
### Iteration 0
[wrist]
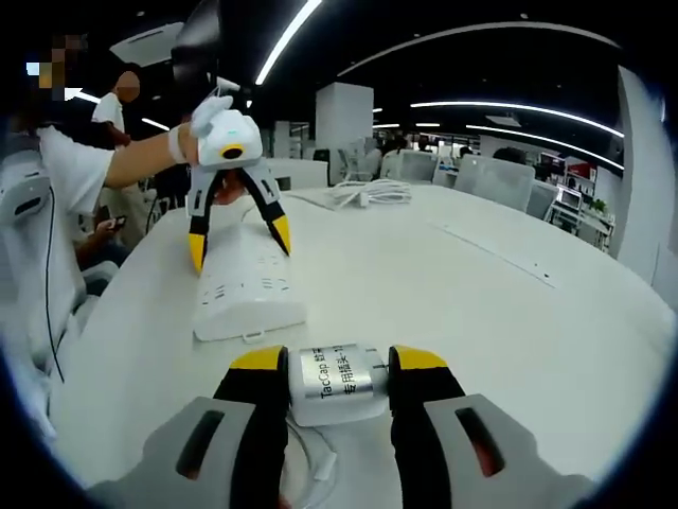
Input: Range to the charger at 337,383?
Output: Around 3.4 inches.
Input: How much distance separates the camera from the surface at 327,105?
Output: Around 162.0 inches.
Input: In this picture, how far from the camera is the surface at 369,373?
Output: Around 3.6 inches.
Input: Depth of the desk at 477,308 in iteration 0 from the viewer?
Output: Around 7.2 inches.

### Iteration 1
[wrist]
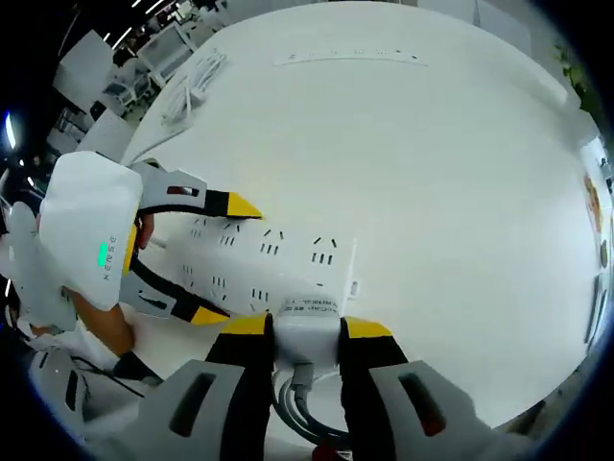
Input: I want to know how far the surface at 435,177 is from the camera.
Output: Around 6.8 inches.
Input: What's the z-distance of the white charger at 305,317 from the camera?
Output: Around 3.6 inches.
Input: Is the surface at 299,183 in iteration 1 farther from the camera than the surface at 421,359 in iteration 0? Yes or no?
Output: Yes.
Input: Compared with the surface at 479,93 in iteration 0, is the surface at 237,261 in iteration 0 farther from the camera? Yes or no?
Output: No.
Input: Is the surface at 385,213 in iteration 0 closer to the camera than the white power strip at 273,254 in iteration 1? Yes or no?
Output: No.
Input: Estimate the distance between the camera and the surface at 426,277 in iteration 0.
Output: Around 9.3 inches.
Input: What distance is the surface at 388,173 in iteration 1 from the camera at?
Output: Around 7.3 inches.
